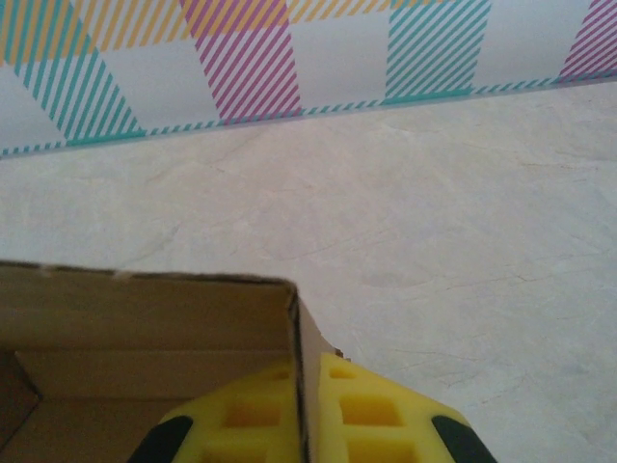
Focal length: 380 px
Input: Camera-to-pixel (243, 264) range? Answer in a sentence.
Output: Pixel (243, 264) has a depth from the camera of 0.283 metres.
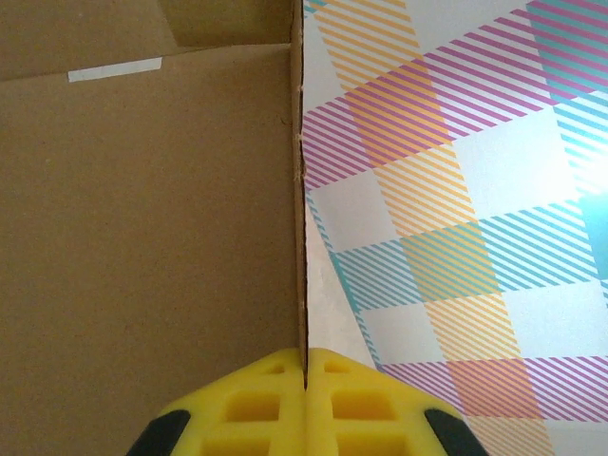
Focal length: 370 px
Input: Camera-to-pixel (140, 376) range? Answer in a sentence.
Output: Pixel (140, 376) has a depth from the camera of 0.129 metres.
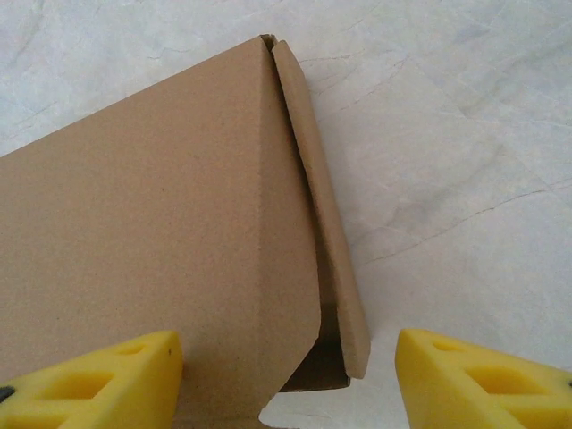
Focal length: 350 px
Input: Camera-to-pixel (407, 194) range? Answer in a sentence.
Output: Pixel (407, 194) has a depth from the camera of 0.166 metres.
